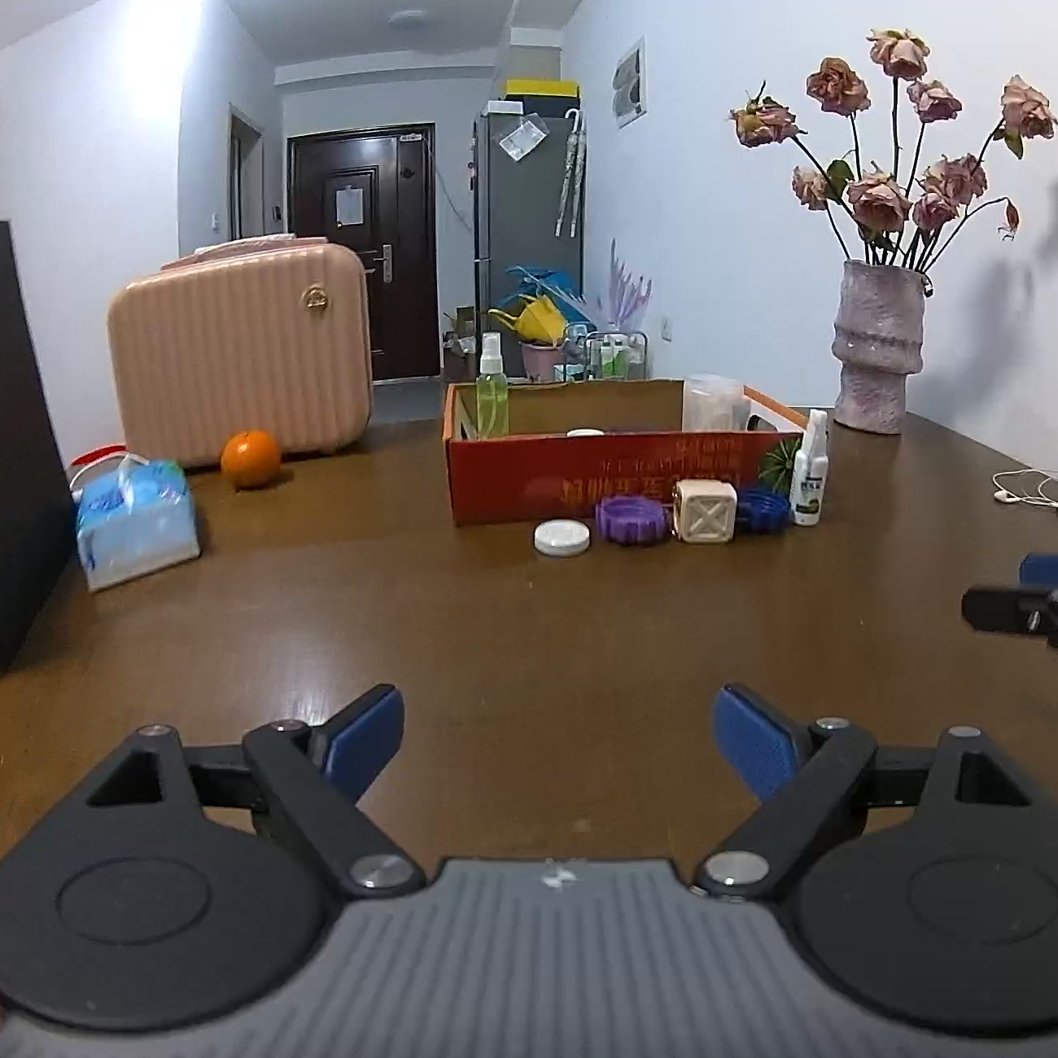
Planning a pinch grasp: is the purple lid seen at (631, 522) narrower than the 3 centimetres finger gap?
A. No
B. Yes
A

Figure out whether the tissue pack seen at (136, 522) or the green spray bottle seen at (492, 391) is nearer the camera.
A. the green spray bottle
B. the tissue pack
B

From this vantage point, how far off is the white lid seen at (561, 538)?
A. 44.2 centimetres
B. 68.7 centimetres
A

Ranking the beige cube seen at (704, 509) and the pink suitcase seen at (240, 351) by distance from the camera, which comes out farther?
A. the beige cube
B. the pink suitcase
B

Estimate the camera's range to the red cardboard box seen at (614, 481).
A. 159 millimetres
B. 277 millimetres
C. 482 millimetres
C

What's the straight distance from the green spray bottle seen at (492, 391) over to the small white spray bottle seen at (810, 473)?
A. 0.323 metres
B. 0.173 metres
A

